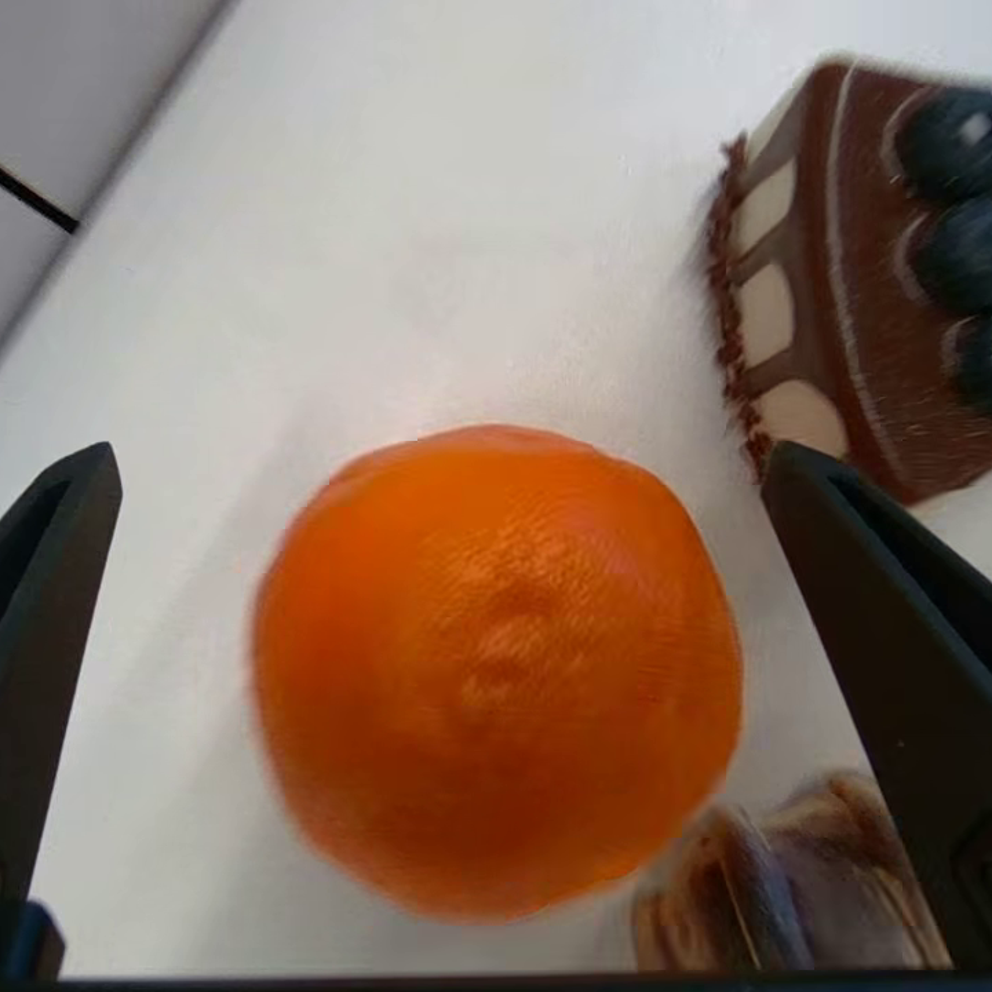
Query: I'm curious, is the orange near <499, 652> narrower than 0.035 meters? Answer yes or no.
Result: no
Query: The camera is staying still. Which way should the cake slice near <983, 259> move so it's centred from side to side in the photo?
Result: left
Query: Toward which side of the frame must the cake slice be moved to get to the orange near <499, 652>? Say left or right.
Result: left
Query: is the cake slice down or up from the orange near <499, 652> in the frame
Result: up
